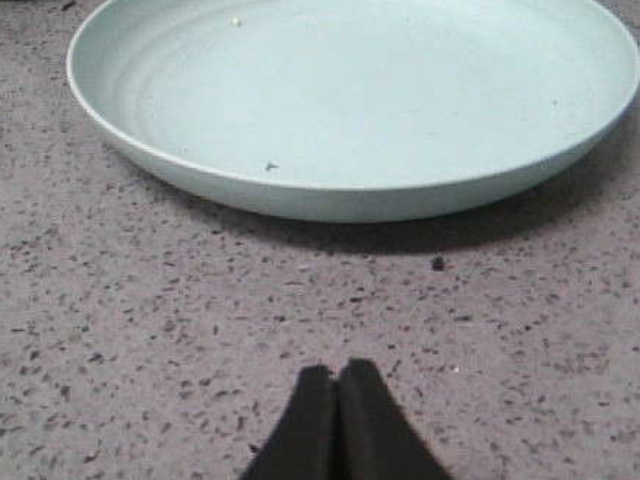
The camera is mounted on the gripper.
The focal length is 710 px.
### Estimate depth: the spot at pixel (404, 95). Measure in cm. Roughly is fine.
It's roughly 27 centimetres from the lens.

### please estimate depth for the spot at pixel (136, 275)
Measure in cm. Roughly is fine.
It's 20 centimetres away.

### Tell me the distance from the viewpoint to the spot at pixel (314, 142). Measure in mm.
Somewhere near 247 millimetres.

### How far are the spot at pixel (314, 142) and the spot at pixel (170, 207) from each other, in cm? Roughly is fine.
6 centimetres

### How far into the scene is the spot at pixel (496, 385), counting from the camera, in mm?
I'd say 168 millimetres.

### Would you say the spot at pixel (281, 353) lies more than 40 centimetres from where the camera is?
no

